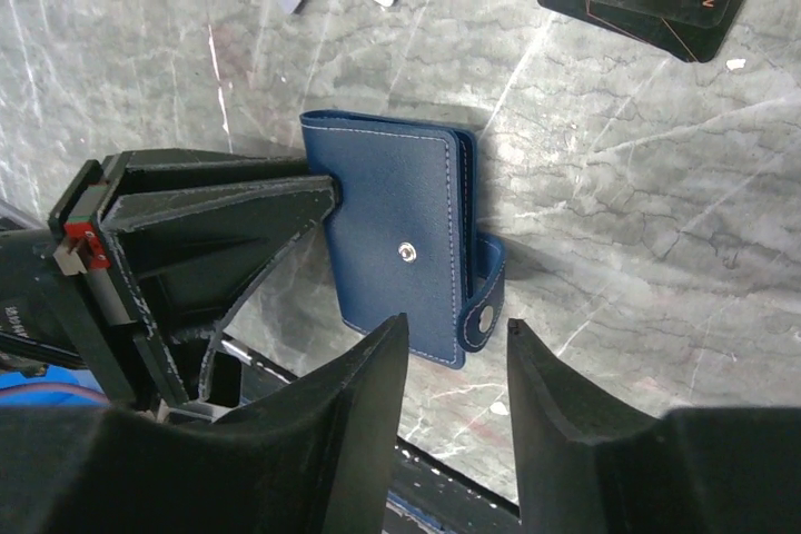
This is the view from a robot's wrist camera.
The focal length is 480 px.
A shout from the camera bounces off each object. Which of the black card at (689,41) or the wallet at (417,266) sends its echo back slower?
the wallet
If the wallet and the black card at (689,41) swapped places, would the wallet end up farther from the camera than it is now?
no
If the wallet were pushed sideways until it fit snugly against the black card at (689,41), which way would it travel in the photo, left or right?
right
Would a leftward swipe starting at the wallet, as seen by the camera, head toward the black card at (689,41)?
no
